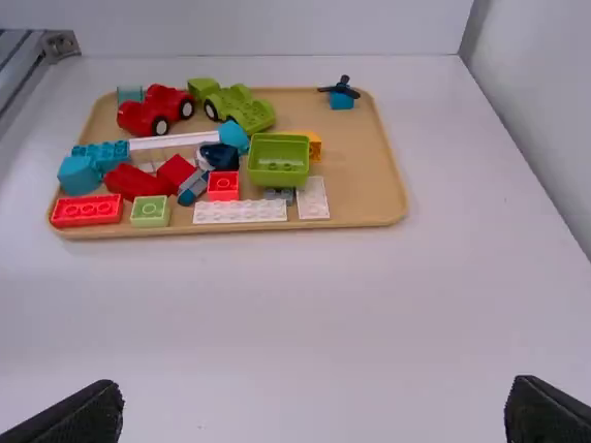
How far is it, along the gripper's heading, from the fingertips to the wooden tray at (365, 191)? Answer in a sentence.
Answer: The fingertips would draw level with the wooden tray at (365, 191) after a forward move of 38.0 centimetres.
Looking at the gripper, is the wooden tray at (365, 191) off to its left or its right? Answer in a sentence.
Answer: Relative to my fingers, the wooden tray at (365, 191) is on my right.
